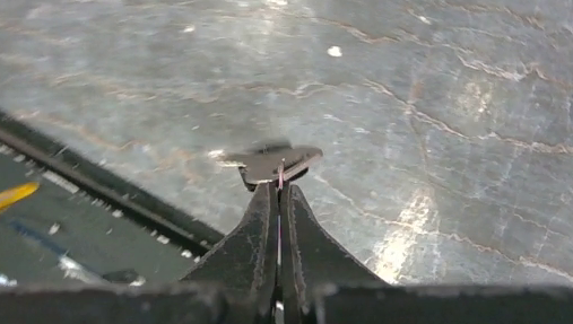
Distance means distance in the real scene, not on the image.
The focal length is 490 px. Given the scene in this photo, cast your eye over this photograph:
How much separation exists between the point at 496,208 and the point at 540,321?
0.282m

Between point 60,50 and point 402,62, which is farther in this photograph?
point 60,50

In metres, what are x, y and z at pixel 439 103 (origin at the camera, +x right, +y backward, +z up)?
(0.090, -0.286, 0.035)

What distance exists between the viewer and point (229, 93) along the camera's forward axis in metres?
0.322

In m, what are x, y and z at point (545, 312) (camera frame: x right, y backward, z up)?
(0.018, -0.034, -0.010)

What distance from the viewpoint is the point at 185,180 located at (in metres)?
0.351

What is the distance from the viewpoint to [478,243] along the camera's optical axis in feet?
0.991

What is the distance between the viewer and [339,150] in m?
0.312

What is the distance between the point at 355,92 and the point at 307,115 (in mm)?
34

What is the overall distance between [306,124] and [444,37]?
3.87 inches

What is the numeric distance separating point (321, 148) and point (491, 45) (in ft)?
0.384

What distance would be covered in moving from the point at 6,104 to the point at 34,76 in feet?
0.128

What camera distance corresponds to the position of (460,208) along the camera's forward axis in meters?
0.300

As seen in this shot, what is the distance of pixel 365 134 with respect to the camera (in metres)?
0.304

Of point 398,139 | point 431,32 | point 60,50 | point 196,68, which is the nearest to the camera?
point 431,32

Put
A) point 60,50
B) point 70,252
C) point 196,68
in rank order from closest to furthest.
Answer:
point 196,68 → point 60,50 → point 70,252

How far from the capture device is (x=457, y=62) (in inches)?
10.91

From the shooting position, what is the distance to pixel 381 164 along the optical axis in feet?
1.004

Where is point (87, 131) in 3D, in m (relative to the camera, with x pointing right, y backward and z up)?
(-0.149, -0.364, 0.023)

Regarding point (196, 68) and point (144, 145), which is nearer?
point (196, 68)

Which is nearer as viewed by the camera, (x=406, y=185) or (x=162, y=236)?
(x=406, y=185)

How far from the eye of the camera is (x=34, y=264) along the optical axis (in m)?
0.411

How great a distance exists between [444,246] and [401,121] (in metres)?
0.084
